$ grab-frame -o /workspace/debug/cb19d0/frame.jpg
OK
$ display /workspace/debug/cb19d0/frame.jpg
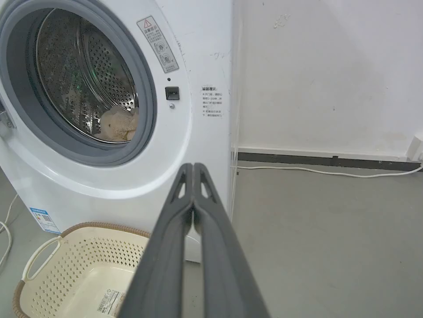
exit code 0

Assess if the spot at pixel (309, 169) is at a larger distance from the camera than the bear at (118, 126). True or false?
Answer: True
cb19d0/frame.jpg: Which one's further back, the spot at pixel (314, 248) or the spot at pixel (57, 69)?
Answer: The spot at pixel (314, 248)
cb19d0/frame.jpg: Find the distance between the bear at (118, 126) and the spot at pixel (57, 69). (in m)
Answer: About 0.198 m
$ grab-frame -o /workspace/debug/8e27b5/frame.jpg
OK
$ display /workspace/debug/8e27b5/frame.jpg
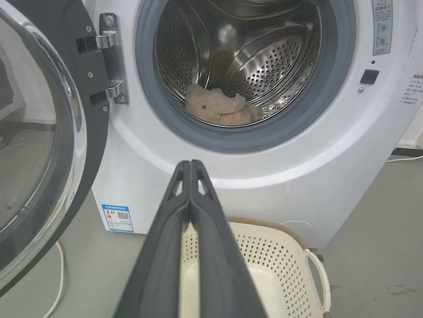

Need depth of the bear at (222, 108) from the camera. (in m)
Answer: About 0.554 m
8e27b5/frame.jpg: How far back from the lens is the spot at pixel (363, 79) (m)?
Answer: About 0.351 m
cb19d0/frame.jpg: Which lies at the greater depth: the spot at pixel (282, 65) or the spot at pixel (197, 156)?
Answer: The spot at pixel (282, 65)
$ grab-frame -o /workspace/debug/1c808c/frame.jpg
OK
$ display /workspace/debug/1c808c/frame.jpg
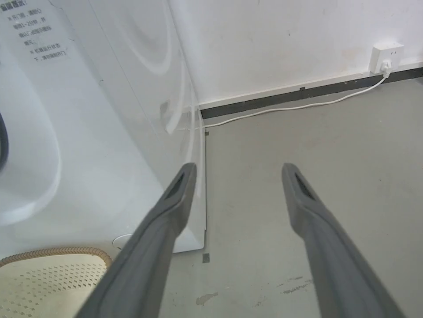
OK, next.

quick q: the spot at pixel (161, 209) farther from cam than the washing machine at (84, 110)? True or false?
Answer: False
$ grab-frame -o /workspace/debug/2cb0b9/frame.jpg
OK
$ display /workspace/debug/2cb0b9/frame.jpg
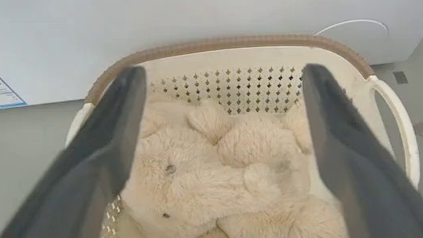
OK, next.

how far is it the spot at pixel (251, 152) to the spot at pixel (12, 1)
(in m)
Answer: About 0.268 m
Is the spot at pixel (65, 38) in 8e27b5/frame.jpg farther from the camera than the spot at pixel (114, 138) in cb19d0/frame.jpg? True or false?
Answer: False
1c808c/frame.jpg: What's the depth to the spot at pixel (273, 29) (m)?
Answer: About 0.648 m
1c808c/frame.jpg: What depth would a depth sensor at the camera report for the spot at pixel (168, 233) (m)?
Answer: About 0.076 m
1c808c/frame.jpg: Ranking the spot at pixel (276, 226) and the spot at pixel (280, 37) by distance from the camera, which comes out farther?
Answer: The spot at pixel (280, 37)
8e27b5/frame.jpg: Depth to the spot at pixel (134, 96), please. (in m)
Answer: About 0.376 m
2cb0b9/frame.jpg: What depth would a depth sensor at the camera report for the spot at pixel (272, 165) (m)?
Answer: About 0.401 m
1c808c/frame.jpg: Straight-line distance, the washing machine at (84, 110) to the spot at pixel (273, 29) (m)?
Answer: About 0.635 m
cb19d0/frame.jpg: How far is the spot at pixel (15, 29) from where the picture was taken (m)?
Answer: About 0.332 m
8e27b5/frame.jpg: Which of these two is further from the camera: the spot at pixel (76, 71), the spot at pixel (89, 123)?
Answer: The spot at pixel (89, 123)
